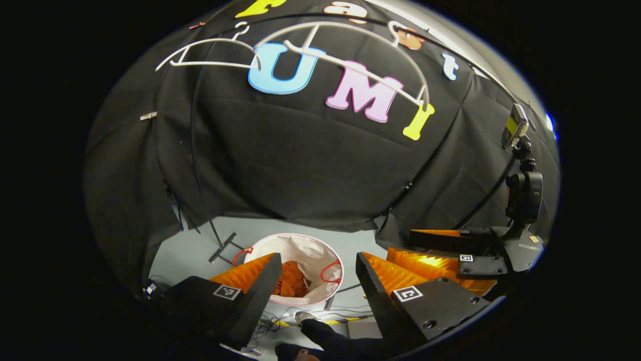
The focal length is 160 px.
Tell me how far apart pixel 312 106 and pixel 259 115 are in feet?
0.83

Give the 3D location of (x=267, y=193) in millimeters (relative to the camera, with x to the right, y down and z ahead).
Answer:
(-346, 76, 1017)

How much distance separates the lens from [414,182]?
1.07m

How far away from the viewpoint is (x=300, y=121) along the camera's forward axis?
2.283 ft

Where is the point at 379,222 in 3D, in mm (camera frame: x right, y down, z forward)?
(579, 436, 1433)

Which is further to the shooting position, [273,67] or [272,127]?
[272,127]

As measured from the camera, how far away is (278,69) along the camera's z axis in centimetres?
51.5

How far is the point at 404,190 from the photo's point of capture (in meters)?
1.10

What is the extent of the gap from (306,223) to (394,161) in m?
0.87

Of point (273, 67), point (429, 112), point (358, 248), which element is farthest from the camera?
point (358, 248)

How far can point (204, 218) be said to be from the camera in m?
0.94

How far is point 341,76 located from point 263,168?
0.68m

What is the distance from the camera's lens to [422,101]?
60.3 cm

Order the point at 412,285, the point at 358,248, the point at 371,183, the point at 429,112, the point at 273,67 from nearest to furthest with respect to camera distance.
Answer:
the point at 412,285 → the point at 273,67 → the point at 429,112 → the point at 371,183 → the point at 358,248

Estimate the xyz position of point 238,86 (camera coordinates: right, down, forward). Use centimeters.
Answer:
(-37.1, -49.6, 53.5)

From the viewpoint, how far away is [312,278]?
740 mm

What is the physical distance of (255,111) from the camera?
636mm

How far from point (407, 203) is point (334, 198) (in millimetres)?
602

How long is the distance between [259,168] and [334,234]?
87.8cm

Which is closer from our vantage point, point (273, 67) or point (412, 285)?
point (412, 285)

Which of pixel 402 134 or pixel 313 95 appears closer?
pixel 313 95

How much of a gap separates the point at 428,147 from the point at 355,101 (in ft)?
1.84

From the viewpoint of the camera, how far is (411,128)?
72.1 cm
